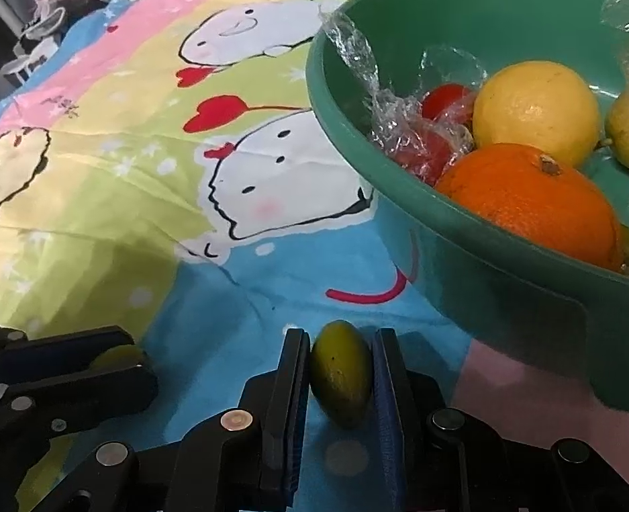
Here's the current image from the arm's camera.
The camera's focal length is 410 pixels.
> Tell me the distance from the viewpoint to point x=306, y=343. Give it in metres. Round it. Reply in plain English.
The distance from the camera to point x=306, y=343 is 0.12 m.
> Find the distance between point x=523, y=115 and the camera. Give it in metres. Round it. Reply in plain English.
Point x=523, y=115 lies at roughly 0.13 m from the camera.
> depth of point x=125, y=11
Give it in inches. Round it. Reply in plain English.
The range from the camera to point x=125, y=11 is 18 in.
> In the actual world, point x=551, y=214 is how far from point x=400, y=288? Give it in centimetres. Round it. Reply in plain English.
Point x=400, y=288 lies at a distance from point x=551, y=214 of about 7 cm.
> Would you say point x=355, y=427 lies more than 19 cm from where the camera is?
No.
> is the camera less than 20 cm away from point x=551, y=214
Yes.
